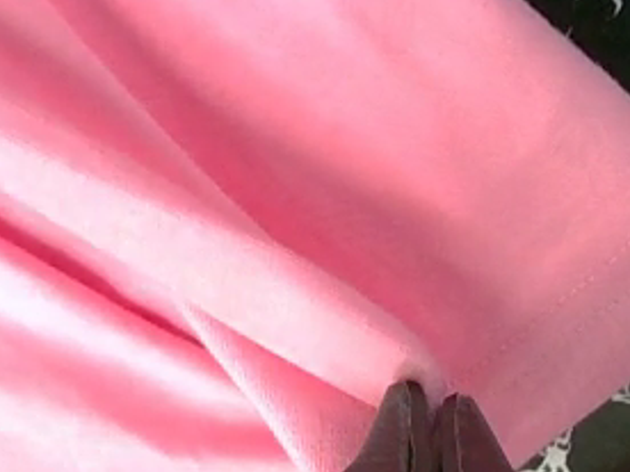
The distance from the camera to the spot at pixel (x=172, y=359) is 7.6 inches.
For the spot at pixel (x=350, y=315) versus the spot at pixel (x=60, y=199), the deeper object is the spot at pixel (x=60, y=199).
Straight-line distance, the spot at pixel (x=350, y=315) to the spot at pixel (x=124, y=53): 2.5 inches.
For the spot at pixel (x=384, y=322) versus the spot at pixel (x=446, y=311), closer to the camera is the spot at pixel (x=384, y=322).
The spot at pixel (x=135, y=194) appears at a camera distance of 6.7 inches.
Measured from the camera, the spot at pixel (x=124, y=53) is 6.7 inches away.
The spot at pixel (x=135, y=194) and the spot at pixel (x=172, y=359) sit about 1.6 inches from each other.
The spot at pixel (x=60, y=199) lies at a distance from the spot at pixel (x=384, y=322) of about 2.6 inches.
